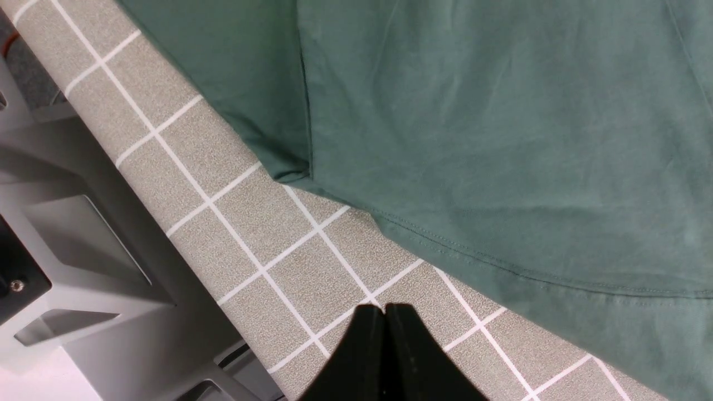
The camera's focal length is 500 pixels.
How far apart are point 344,25 and point 262,320 in real space, point to point? A rough figure will do.
It's about 17 centimeters.
I'd like the distance from the camera to point 344,25. A rough figure will do.
I'd estimate 27 centimeters.
Please determine whether point 372,336 is closer to the camera than point 262,320. (yes/no)
Yes
Let me know the depth of point 100,50. A rough figure will do.
It's 29 centimeters away.
Is point 597,42 less than 10 centimeters from the camera? (yes/no)
No
Next, the distance between point 416,86 and point 372,336. A rough figure will do.
20 centimeters or so.
Estimate depth: point 416,86. A rough figure will do.
27 centimeters from the camera.
In the actual world, point 100,50 is how far from point 303,20? A rough figure will do.
12 centimeters or so.
